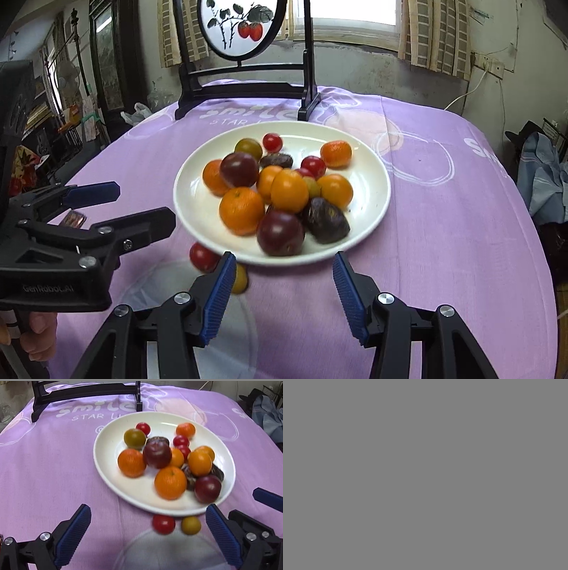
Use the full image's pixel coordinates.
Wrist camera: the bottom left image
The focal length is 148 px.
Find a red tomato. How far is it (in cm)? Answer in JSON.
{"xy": [164, 524], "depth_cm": 16.5}
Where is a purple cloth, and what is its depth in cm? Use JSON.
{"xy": [30, 476], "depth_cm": 21.0}
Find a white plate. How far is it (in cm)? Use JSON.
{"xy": [107, 461], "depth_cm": 23.3}
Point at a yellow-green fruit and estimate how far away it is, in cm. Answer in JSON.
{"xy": [190, 525], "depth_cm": 16.9}
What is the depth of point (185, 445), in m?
0.268
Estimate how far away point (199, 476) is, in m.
0.203
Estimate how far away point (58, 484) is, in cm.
21.0
